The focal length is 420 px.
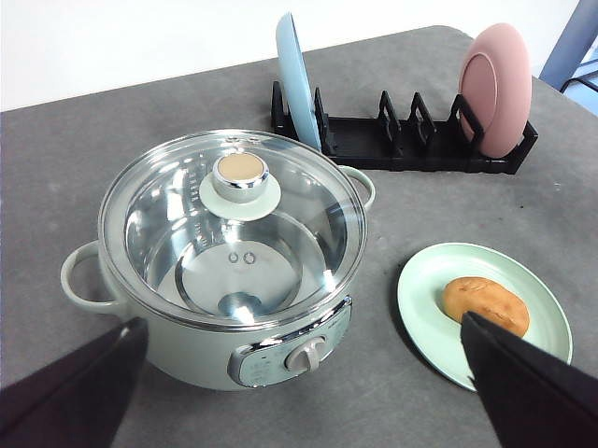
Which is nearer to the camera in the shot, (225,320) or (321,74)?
(225,320)

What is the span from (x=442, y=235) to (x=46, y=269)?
509 mm

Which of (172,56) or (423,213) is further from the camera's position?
(172,56)

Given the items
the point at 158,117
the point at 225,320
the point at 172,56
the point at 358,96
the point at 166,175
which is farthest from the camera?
the point at 358,96

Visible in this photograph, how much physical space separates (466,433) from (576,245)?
1.168ft

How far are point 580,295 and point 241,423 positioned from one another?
46.3cm

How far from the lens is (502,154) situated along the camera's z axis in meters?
0.67

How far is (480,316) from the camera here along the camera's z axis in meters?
0.11

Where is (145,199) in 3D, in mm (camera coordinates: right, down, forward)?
(-164, -24, 422)

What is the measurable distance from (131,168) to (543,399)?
41.1 cm

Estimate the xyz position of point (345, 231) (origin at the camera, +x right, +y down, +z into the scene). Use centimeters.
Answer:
(3.4, 0.8, 42.7)

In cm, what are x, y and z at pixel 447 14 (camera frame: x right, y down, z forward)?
(35.5, -54.6, 111.3)

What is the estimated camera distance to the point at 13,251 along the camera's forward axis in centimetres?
50.4

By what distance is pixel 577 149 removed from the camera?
79.6 centimetres

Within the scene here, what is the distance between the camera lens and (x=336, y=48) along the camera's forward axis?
3.137 ft

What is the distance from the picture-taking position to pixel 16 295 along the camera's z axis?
46.7 cm

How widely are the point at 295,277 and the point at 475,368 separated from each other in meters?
0.39

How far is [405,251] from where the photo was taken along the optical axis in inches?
22.86

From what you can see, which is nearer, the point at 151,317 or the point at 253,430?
the point at 151,317

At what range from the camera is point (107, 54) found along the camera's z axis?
705 mm

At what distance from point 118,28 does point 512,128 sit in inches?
24.78

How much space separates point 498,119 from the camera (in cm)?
62.0

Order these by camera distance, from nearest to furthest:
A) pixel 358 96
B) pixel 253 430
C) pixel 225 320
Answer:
pixel 225 320 < pixel 253 430 < pixel 358 96
